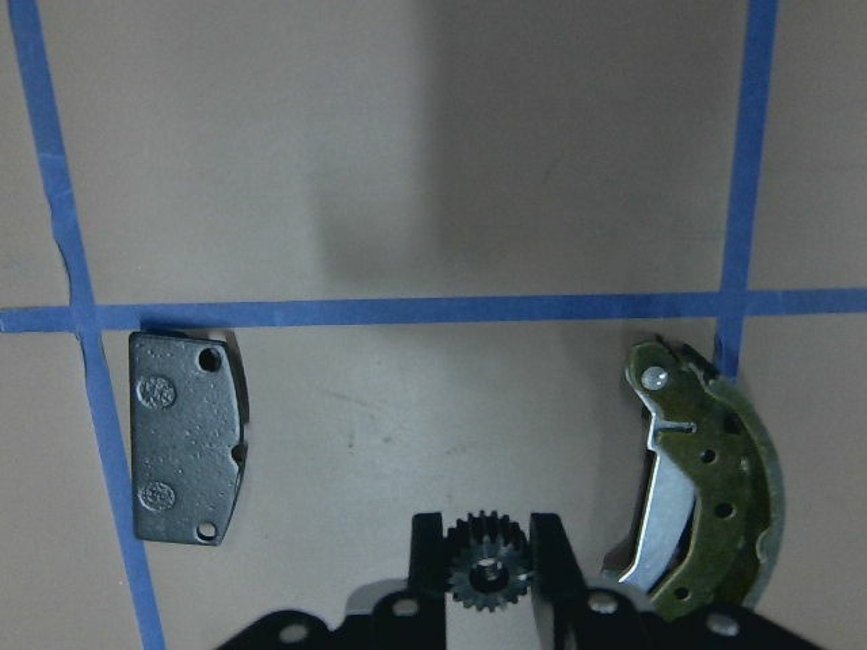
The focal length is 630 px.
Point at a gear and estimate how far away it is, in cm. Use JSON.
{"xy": [492, 568], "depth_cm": 13.7}
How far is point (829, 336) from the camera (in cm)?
24.2
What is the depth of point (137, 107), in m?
0.211
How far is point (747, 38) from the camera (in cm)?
20.7
